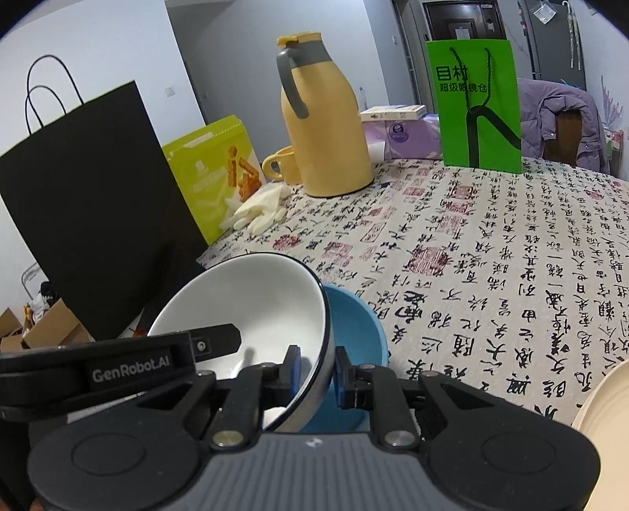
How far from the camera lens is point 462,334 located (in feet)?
0.779

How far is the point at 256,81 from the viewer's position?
285.6 cm

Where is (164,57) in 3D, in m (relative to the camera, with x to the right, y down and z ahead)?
(-1.367, -2.053, 1.785)

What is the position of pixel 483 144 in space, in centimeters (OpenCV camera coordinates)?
(33.5, -27.8, 46.6)

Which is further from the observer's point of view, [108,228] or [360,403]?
[108,228]

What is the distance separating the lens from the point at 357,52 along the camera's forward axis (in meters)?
2.099

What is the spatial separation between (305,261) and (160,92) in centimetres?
262.3

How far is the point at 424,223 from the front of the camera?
15.33 inches

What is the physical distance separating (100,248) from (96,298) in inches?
2.87

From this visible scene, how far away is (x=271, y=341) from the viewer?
0.169 m

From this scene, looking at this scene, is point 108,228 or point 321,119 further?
point 321,119

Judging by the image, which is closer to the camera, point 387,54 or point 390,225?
point 390,225

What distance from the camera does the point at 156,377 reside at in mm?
93

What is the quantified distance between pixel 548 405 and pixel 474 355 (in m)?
0.082

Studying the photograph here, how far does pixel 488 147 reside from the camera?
463 millimetres

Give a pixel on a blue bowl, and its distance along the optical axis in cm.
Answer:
(354, 326), 20.0 cm

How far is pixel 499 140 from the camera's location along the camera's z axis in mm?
439

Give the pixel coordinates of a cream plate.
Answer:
[606, 413]

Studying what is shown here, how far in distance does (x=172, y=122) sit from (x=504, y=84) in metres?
2.619

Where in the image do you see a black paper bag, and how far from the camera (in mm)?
(98, 220), 321 mm
